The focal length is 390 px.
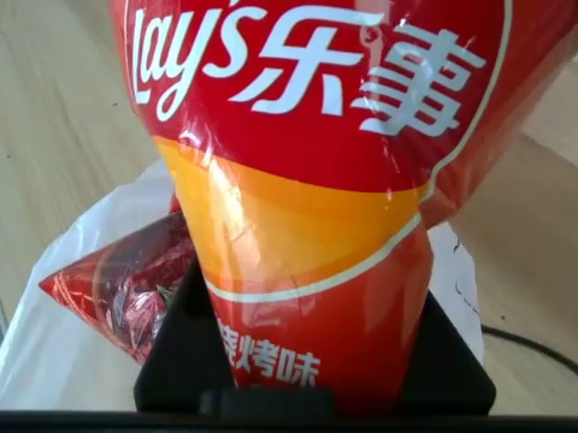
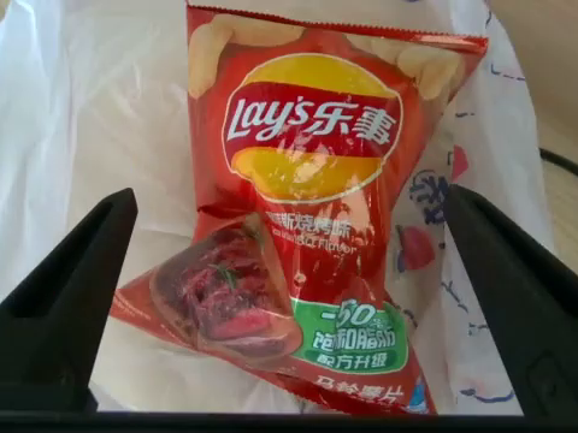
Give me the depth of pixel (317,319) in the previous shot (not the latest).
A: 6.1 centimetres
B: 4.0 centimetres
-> A
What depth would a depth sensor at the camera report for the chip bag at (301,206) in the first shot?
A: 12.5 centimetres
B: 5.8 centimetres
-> B
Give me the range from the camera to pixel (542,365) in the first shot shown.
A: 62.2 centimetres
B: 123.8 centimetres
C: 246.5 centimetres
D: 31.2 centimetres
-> D
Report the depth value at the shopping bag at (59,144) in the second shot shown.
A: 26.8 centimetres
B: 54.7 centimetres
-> A
